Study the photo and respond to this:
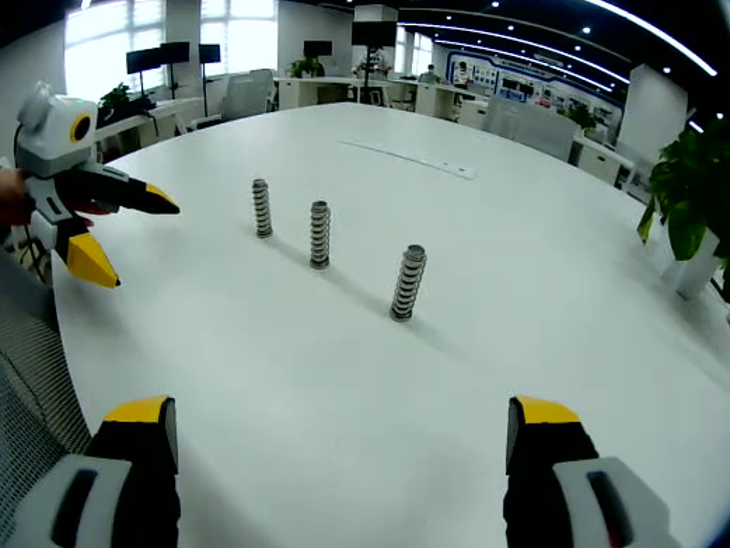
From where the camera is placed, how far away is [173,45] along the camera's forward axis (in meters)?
2.60

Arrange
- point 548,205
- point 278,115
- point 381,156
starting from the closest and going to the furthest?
point 548,205, point 381,156, point 278,115

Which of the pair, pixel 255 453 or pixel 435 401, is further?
pixel 435 401

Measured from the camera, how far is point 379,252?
279 millimetres

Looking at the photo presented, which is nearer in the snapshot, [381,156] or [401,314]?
[401,314]

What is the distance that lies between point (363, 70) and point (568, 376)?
4671 millimetres

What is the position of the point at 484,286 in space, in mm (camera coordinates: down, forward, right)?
(12, 253, 109)

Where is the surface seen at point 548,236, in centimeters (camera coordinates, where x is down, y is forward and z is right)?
(-4.9, 34.6, 25.4)

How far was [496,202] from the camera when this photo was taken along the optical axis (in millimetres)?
407

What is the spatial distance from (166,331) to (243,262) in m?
0.10

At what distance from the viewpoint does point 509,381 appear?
0.18 m

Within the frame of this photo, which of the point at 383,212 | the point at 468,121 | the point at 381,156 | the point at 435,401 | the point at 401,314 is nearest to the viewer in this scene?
the point at 435,401

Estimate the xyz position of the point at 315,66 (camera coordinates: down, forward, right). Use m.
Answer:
(-3.118, 3.572, -0.684)

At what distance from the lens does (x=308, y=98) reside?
350.5 cm

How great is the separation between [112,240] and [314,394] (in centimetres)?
31.1

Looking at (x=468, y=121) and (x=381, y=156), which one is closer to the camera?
(x=381, y=156)

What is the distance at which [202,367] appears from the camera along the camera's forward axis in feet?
0.54

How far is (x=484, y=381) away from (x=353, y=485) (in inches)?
4.21

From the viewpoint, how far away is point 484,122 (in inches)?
46.97

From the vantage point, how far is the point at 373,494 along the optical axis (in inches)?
4.69

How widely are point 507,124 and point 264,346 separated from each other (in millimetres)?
1422

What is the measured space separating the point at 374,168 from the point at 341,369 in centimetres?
36.8

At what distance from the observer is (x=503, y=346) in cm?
20.1
